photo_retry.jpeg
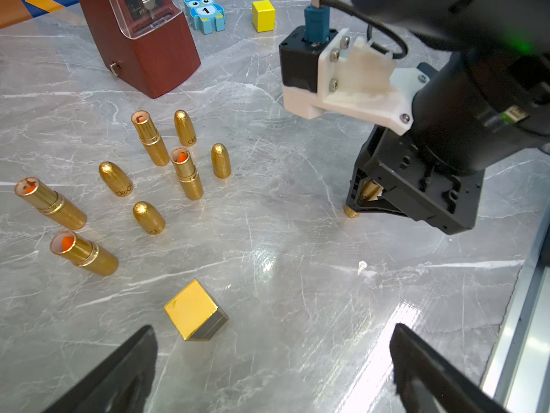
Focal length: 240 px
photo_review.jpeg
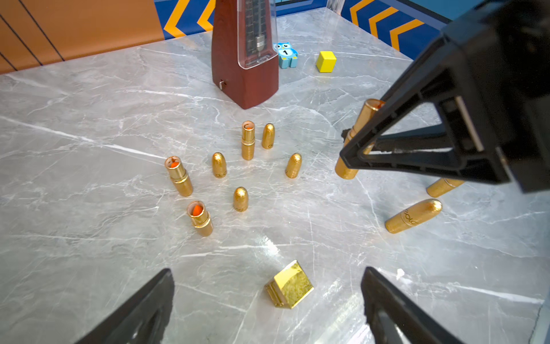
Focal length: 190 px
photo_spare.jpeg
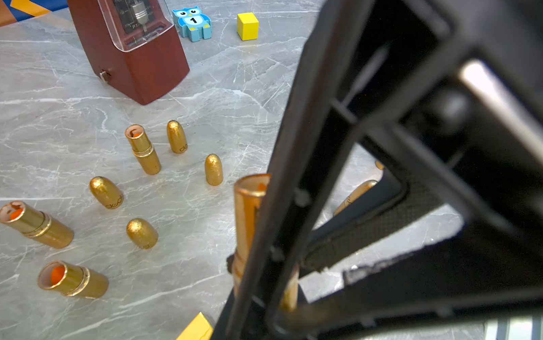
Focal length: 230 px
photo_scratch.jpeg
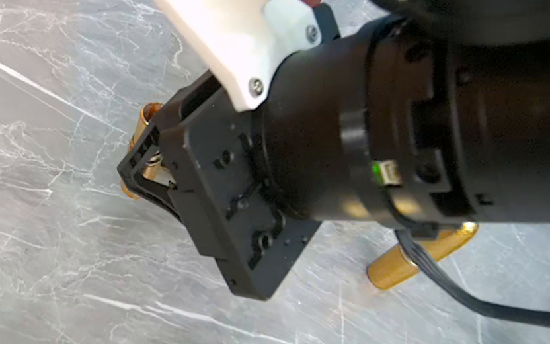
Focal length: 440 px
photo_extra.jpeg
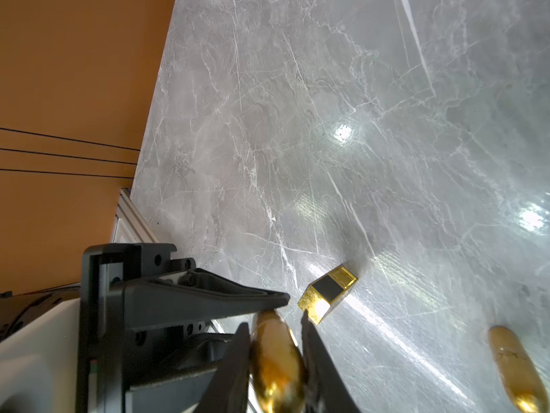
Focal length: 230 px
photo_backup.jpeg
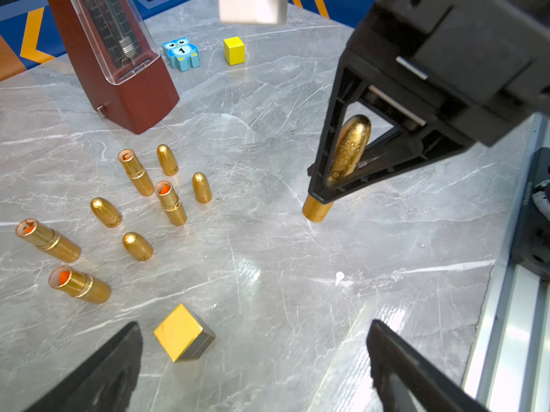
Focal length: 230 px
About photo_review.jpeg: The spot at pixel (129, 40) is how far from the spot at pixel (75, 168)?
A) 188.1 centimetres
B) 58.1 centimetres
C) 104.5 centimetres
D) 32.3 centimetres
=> D
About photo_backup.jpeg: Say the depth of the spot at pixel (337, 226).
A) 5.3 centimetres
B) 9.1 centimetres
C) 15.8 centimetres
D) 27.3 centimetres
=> D
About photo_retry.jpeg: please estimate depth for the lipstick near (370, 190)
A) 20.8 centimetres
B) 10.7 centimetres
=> A
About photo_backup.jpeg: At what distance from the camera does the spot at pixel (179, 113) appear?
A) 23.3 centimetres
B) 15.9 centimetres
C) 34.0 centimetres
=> C
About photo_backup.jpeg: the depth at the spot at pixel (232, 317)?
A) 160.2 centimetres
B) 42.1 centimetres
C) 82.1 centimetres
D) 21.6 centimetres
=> D
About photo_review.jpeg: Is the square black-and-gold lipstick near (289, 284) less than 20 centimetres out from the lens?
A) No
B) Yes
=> B
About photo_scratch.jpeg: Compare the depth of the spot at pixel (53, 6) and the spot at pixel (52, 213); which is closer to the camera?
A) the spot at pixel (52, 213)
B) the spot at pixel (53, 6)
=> A
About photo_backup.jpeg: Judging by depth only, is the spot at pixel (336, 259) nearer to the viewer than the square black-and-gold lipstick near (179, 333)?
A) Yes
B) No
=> B
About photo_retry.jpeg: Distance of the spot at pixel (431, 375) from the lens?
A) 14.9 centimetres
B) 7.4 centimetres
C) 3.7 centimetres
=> B
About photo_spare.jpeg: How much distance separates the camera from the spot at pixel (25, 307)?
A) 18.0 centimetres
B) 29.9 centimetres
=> A
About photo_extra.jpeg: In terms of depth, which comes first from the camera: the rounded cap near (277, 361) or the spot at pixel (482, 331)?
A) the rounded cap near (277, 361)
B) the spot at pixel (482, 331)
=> A
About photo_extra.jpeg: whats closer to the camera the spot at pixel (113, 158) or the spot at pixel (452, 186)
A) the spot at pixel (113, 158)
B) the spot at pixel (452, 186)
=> B
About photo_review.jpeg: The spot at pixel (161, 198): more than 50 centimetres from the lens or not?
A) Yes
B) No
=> B
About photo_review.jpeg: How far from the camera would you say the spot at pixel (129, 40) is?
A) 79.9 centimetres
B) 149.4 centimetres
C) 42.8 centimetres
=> C
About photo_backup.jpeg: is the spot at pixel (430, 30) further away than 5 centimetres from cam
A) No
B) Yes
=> B
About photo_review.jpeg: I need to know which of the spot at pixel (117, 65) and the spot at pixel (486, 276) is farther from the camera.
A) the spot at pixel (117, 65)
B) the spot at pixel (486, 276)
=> A
